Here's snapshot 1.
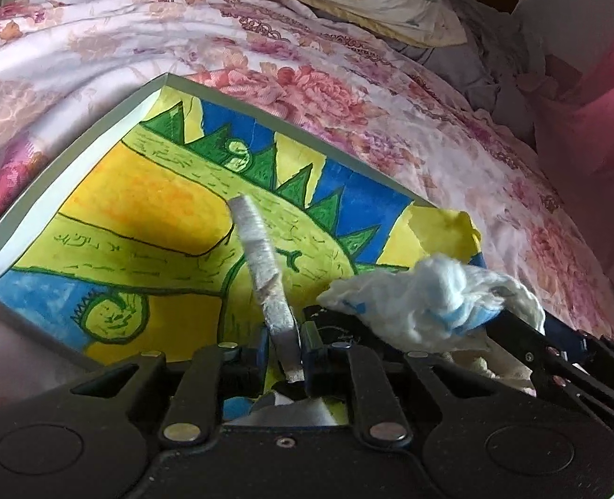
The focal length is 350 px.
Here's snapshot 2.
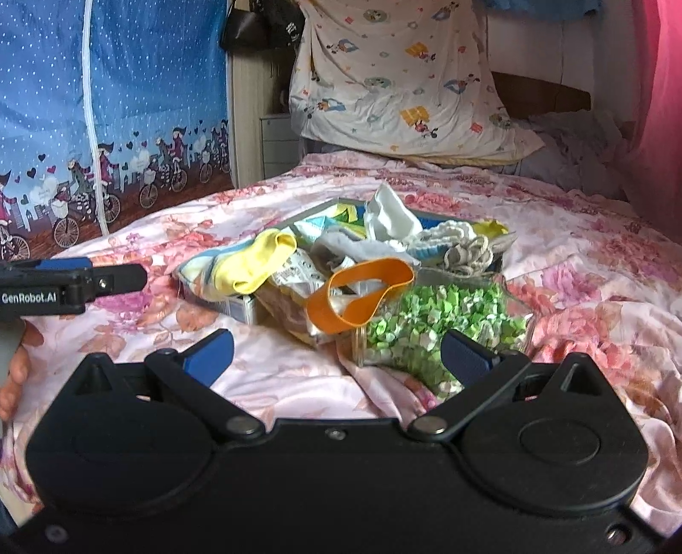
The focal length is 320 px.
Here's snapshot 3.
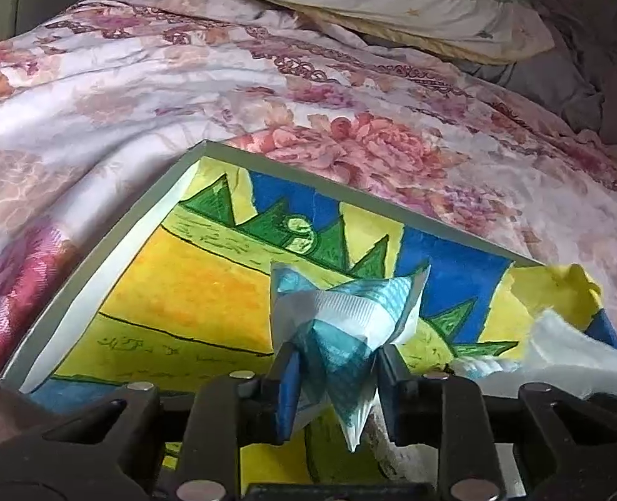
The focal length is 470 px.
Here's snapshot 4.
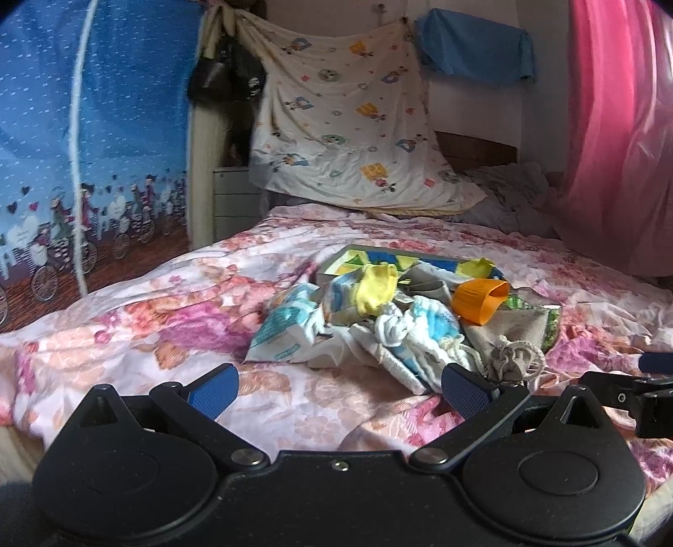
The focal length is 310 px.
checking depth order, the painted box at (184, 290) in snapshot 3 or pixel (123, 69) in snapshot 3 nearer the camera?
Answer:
the painted box at (184, 290) in snapshot 3
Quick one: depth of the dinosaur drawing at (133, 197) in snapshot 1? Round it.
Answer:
21 centimeters
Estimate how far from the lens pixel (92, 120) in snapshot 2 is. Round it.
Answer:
65 centimeters
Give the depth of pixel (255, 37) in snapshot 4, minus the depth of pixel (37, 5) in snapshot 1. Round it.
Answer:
100 centimeters
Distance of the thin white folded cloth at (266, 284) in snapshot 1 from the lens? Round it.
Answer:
14 centimeters
